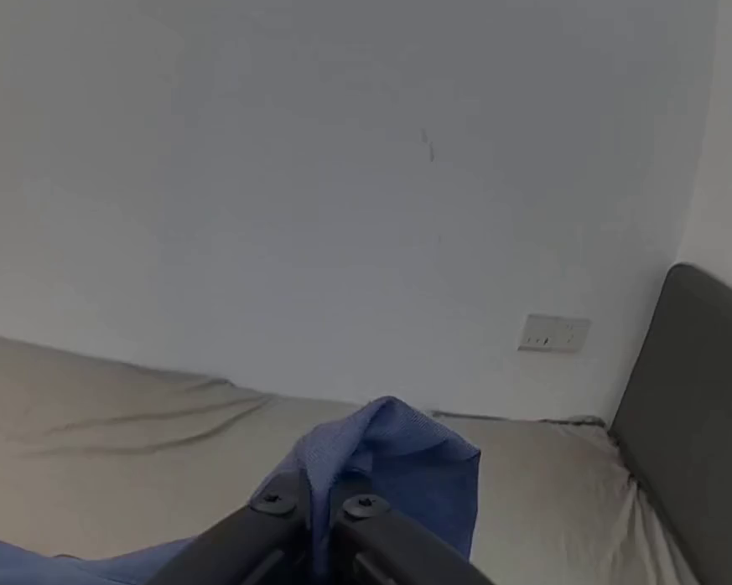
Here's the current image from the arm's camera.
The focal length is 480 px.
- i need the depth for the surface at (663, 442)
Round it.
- approx. 0.92 m
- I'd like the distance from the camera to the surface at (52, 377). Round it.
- approx. 1.02 m
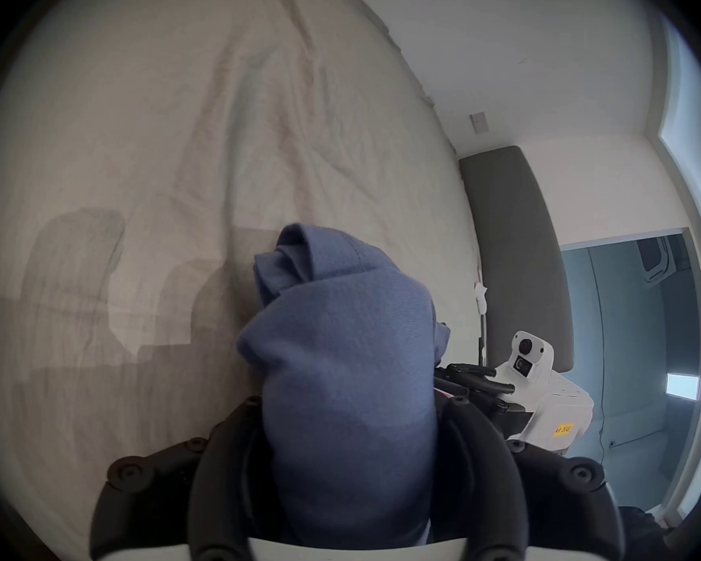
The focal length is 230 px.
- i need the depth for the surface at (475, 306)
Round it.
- approx. 0.81 m
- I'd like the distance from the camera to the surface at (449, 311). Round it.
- approx. 0.44 m
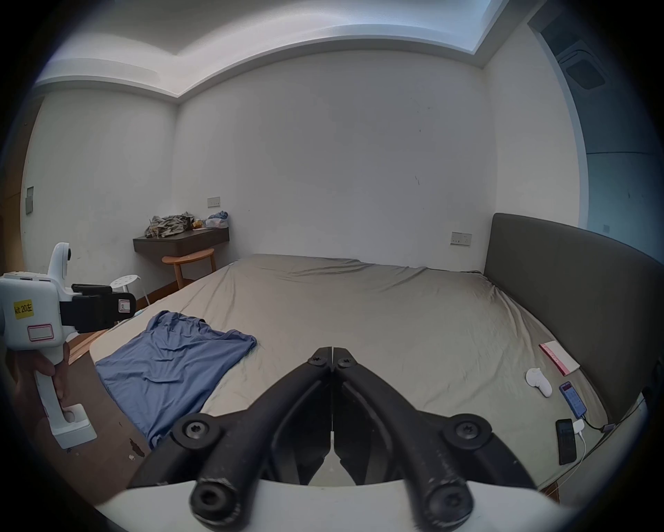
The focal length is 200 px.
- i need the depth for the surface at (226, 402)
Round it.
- approx. 0.36 m
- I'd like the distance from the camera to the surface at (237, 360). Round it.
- approx. 0.51 m
